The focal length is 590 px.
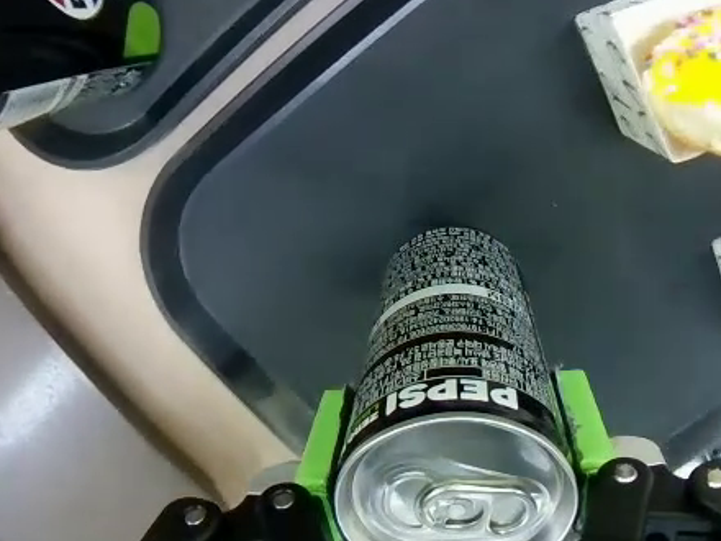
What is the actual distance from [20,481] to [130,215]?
8.74 inches

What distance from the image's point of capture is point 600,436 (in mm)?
107

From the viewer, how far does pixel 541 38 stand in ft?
0.675

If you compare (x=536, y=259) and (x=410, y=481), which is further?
(x=536, y=259)

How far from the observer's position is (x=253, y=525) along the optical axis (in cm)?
9.7

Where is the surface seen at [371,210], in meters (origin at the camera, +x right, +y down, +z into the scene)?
(0.004, -0.024, 0.239)

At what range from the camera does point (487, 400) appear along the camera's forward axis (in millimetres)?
106

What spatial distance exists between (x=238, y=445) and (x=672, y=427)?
0.736ft

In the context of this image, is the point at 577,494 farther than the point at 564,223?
No

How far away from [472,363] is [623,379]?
175 mm

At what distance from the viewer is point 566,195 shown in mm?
228

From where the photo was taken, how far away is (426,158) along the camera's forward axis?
0.229m

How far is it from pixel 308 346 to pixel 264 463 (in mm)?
78

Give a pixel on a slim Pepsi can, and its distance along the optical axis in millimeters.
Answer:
[456,399], 106 millimeters

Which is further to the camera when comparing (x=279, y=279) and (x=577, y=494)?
(x=279, y=279)

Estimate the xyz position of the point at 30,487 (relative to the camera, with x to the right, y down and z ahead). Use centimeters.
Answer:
(-22.3, 14.4, 33.7)

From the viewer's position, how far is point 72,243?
265mm

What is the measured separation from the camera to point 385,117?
22.4 cm
